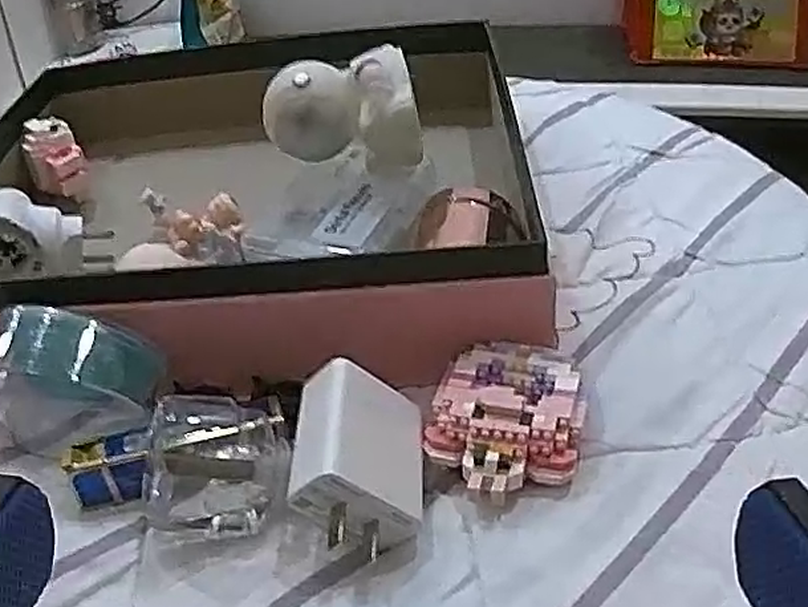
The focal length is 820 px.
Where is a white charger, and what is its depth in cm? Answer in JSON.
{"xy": [356, 480], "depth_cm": 23.1}
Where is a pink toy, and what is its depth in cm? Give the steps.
Position in the image: (504, 420)
Edge pixels: (434, 399), (579, 443)
Span in pixels = √((579 − 434)² + (443 − 399)²) = 152 px
True span ≈ 4.9 cm
Distance = focal length × true span / span in pixels = 820 × 4.9 / 152 = 26.4 cm
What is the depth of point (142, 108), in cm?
48.6
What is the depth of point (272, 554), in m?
0.24
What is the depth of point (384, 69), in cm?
33.7
